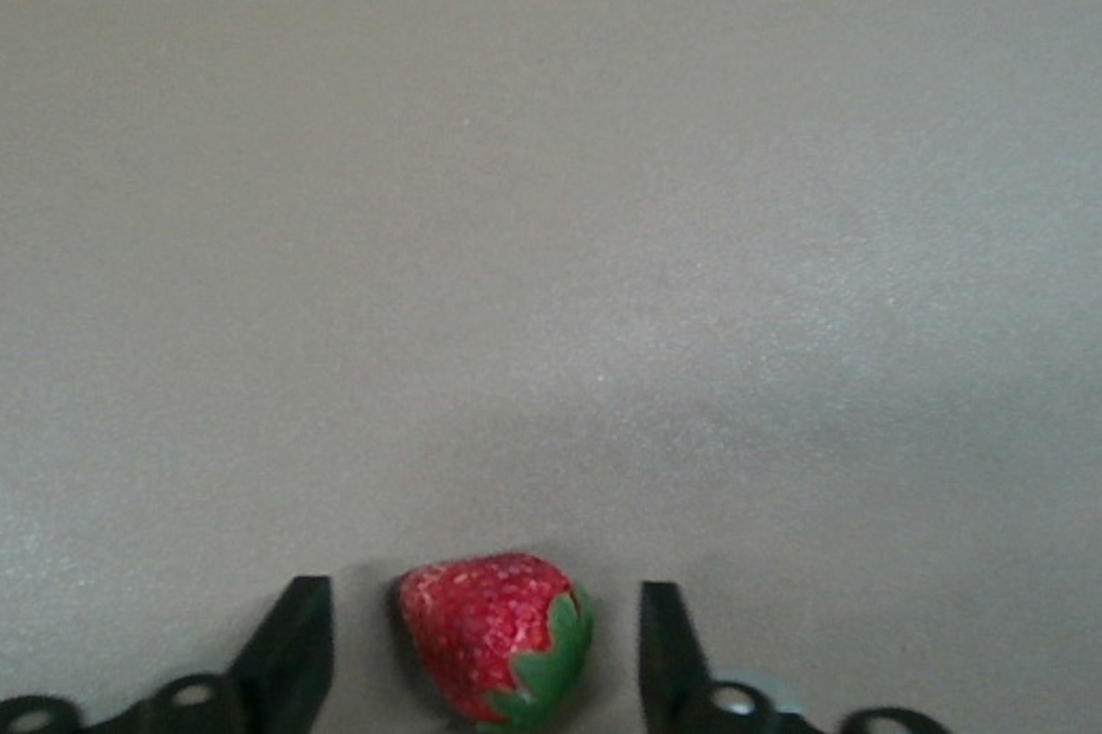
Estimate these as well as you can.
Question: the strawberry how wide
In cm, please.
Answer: Approx. 3.2 cm

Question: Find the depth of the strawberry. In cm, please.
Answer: Approx. 14.2 cm

